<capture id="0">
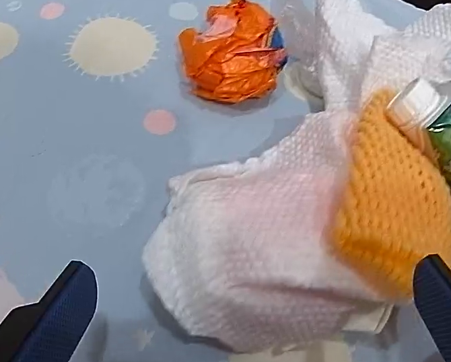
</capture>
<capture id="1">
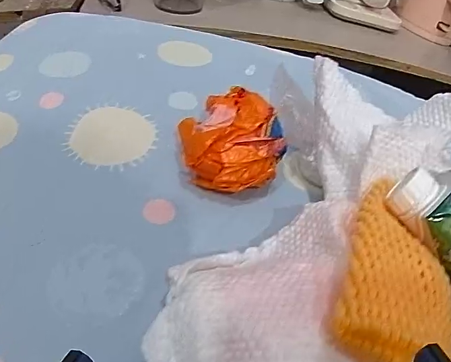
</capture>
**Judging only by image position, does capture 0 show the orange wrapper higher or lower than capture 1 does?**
higher

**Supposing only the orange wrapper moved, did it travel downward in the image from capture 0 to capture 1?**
yes

